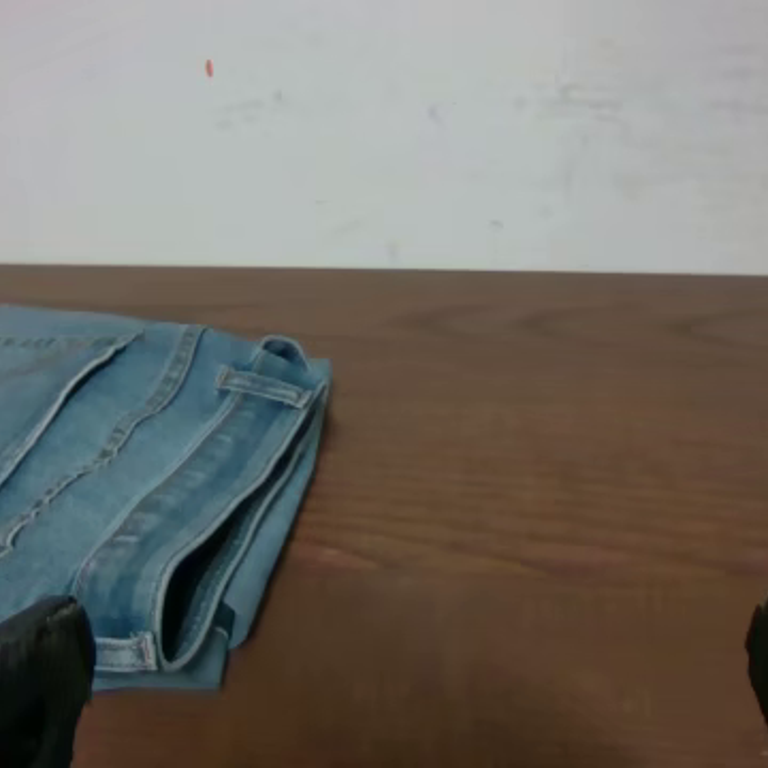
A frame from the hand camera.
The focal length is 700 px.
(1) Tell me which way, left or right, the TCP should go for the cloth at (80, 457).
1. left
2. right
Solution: 1
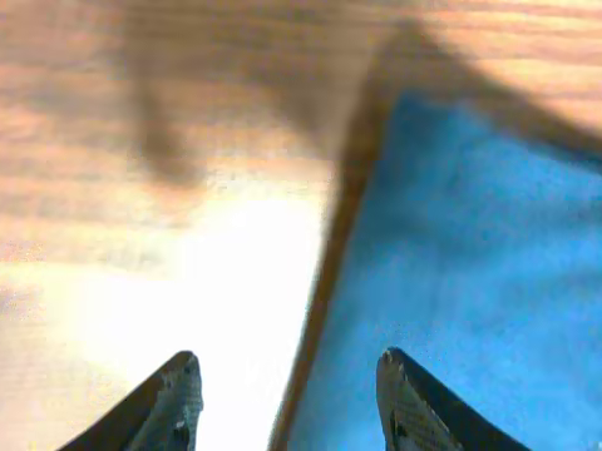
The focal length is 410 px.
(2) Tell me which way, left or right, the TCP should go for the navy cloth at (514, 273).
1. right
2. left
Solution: 1
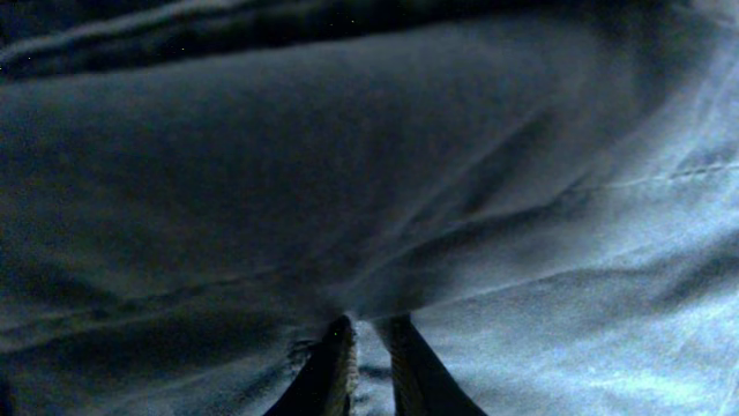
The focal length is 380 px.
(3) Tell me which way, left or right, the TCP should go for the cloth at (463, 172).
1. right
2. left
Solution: 1
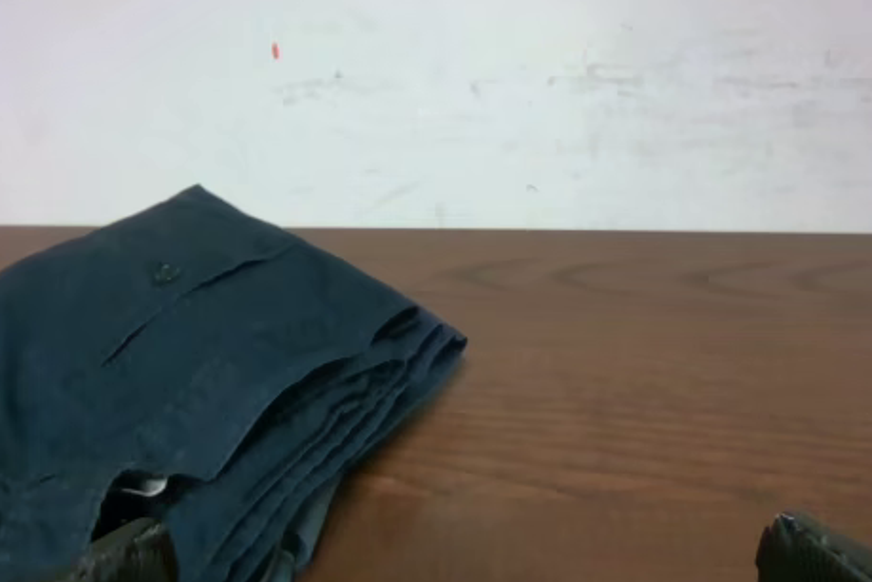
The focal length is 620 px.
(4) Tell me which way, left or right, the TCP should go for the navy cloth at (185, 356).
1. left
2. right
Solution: 1
